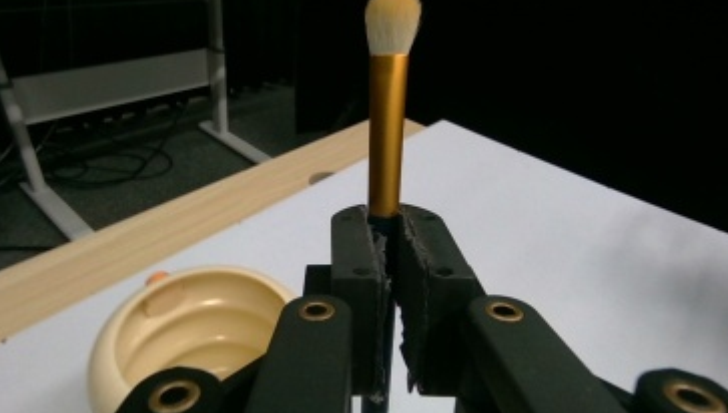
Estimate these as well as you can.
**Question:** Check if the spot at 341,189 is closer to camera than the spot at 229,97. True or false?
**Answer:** True.

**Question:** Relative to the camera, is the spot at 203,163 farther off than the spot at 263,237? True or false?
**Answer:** True.

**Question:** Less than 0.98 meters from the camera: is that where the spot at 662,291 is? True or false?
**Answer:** True.

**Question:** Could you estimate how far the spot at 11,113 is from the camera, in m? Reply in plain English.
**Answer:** The spot at 11,113 appears at a camera distance of 1.28 meters.

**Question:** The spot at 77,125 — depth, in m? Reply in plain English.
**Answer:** Looking through the camera, the spot at 77,125 is about 1.83 meters away.

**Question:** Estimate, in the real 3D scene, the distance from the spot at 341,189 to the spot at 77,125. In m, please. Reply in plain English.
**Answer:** distance from the spot at 341,189 to the spot at 77,125 is roughly 1.84 meters

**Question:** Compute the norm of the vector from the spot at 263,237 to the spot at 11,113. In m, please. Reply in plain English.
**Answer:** From the spot at 263,237 to the spot at 11,113 it is 1.35 meters.

